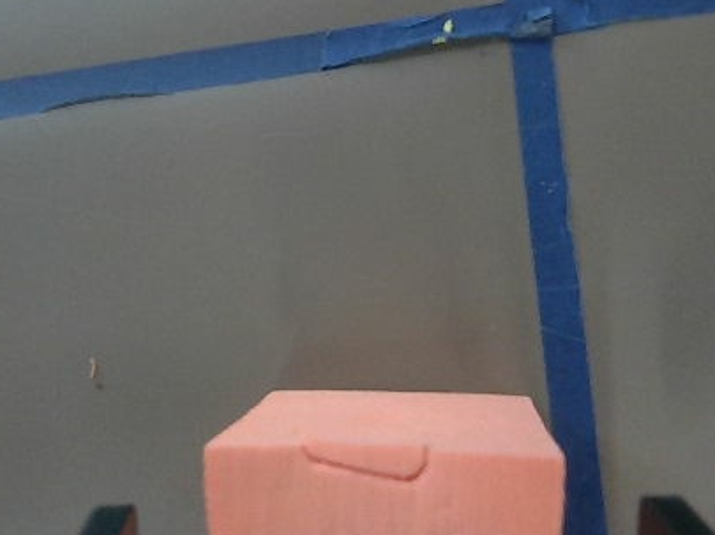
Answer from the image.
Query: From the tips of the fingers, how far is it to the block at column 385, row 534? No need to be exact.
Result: 1 in
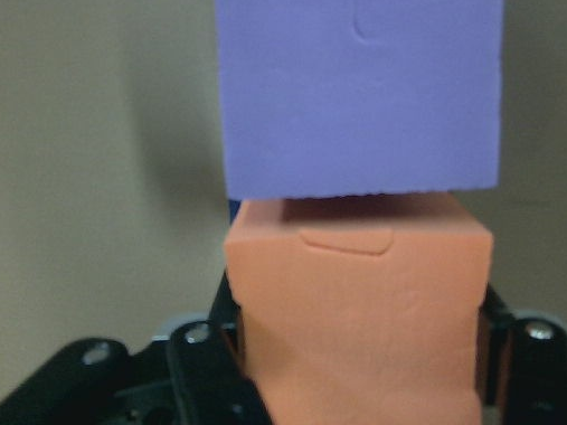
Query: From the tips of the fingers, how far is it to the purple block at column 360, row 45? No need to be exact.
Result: 3 in
